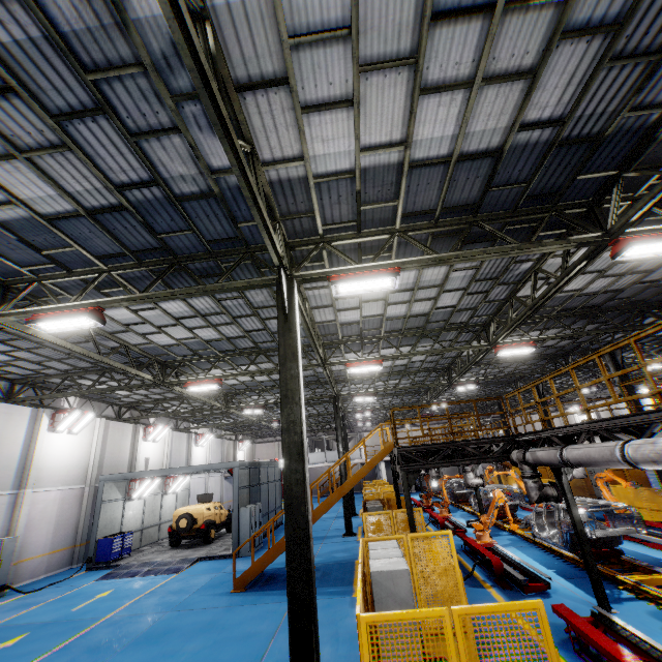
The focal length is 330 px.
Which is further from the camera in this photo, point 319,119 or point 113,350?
point 113,350

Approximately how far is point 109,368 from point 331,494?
12085 mm

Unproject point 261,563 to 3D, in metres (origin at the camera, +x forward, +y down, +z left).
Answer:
(11.98, 8.41, 2.53)

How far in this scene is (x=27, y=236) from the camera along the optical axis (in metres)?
7.42

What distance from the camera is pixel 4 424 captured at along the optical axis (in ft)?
50.9

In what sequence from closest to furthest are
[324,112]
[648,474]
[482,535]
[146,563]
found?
[324,112] → [482,535] → [146,563] → [648,474]

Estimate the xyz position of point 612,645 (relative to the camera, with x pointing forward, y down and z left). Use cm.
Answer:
(548, 522, -467)

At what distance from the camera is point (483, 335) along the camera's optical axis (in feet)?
51.1

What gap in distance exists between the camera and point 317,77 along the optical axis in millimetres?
4953

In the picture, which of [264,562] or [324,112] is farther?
[264,562]

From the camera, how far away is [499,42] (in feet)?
15.6

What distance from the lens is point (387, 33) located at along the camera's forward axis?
453 cm

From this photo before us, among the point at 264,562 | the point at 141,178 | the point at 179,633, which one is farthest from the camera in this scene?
the point at 264,562

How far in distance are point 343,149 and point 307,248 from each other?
111 inches

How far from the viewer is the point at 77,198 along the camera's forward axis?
6582mm

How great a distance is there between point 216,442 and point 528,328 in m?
34.0

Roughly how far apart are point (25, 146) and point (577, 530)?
14.3 m

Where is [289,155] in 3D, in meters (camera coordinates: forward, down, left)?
(6.14, -3.25, 0.78)

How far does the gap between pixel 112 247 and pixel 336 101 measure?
6.28 meters

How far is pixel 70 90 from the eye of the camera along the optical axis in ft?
15.8

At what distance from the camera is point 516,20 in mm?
4527

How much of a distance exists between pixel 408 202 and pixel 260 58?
4097 millimetres
